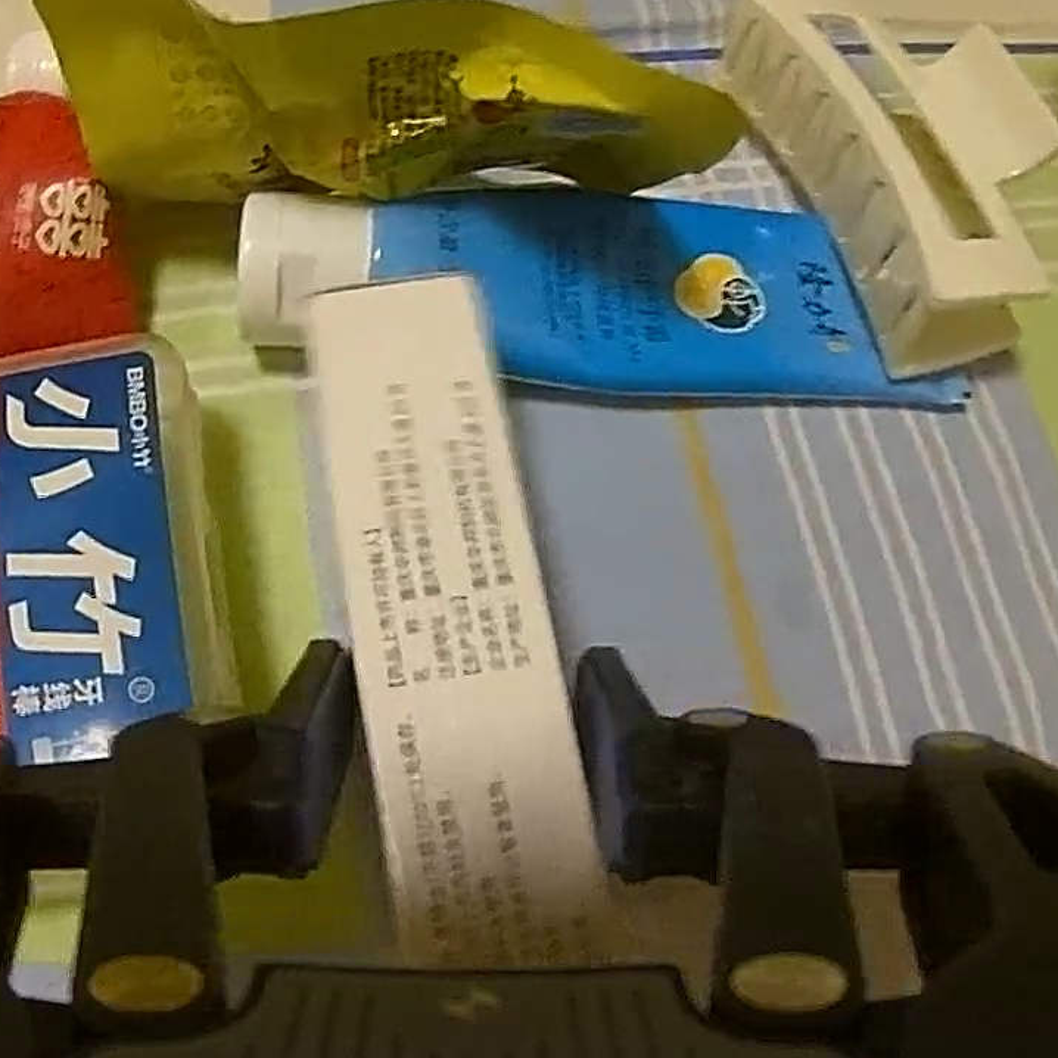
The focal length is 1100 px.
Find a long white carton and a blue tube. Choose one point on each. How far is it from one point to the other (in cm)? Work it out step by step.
Long white carton: pixel (447, 560), depth ≈ 14.5 cm
Blue tube: pixel (601, 302), depth ≈ 20.3 cm
Gap in the image plane ≈ 4.8 cm
Depth gap = 20.3 − 14.5 = 5.8 cm
Distance = √(gap in the image plane² + depth gap²) = √(4.8² + 5.8²) = 7.5 cm
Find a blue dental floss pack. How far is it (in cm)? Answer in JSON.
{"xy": [34, 568], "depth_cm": 15.3}
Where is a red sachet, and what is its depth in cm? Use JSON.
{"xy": [41, 243], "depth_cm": 18.9}
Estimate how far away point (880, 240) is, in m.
0.20
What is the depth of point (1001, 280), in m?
0.19
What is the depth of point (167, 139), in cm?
18.1
